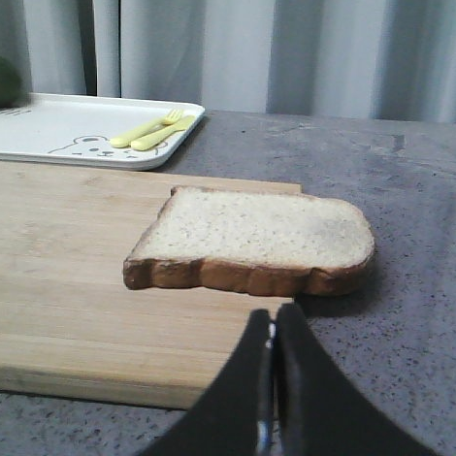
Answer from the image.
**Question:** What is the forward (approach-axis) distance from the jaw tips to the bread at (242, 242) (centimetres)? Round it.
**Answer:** 15 centimetres

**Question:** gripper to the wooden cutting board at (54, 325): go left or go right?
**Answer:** Left

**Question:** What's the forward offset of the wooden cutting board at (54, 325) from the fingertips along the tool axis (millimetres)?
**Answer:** 96 millimetres

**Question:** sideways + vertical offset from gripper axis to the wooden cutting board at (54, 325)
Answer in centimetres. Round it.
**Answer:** 11 centimetres to the left, 6 centimetres down

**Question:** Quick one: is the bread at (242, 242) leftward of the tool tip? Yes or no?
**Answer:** Yes

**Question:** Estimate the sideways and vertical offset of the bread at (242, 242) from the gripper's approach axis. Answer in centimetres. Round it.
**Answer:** 2 centimetres to the left, 4 centimetres down

